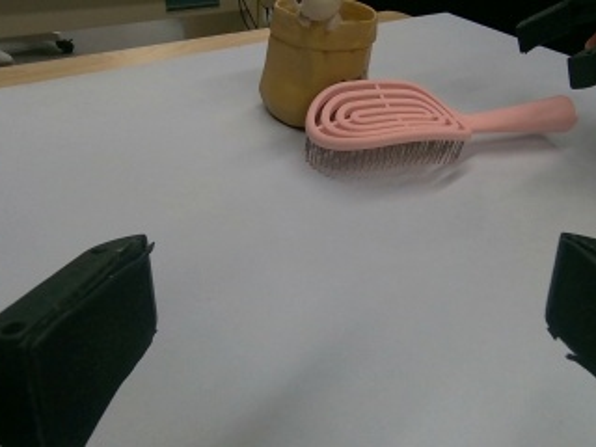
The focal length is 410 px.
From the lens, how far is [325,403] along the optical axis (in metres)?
0.15

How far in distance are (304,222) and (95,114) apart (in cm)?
18.6

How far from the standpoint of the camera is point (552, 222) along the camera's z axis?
0.830ft

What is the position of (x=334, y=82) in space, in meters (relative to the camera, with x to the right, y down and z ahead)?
(0.026, -0.100, 0.288)

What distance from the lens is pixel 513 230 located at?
0.801ft

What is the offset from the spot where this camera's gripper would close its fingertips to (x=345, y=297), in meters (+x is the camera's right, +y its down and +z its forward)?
(0.011, 0.028, 0.081)

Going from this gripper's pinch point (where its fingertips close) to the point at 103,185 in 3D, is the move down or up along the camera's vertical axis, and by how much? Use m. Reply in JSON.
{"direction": "up", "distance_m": 0.030}

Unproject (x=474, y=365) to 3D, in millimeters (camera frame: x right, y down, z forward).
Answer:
(76, 62, 172)

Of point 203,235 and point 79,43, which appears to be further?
point 79,43

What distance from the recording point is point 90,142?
0.893 feet

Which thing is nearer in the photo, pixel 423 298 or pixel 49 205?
pixel 423 298

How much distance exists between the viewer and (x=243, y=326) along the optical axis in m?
0.18

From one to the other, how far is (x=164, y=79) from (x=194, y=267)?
22.6 centimetres

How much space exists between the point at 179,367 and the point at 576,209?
0.27m

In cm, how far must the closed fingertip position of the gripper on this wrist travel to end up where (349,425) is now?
7.6

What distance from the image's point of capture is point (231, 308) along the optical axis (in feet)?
0.60

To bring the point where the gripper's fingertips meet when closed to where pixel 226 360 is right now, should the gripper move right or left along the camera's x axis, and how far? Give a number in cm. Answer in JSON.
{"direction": "left", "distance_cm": 4.1}

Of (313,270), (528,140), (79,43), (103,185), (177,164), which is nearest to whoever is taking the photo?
(313,270)

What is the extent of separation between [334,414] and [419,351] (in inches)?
1.93

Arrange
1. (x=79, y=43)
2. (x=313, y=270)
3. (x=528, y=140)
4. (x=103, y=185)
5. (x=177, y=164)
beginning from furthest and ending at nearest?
(x=79, y=43), (x=528, y=140), (x=177, y=164), (x=103, y=185), (x=313, y=270)

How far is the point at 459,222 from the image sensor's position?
0.24 metres

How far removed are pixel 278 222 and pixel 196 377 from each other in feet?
0.32

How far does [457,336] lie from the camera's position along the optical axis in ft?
0.60

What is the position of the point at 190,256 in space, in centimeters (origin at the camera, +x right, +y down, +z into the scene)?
(-5.4, 1.6, 20.5)

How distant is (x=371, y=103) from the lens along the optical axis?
0.28 meters

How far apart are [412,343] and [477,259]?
0.07 meters

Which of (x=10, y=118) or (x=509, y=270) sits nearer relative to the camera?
(x=509, y=270)
